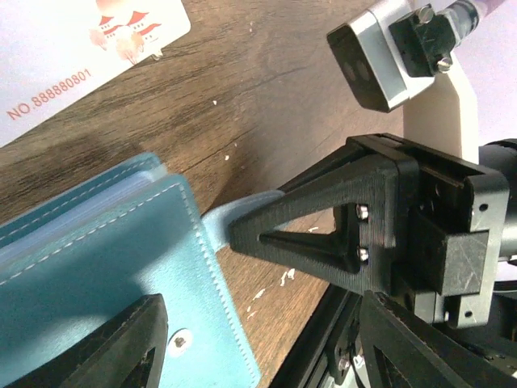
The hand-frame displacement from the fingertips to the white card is 5.9 centimetres to the left, 7.2 centimetres up and 3.1 centimetres forward.
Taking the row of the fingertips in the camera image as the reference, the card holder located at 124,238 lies above it.
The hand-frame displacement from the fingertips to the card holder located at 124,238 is 4.2 centimetres to the left, 2.1 centimetres up and 0.9 centimetres forward.
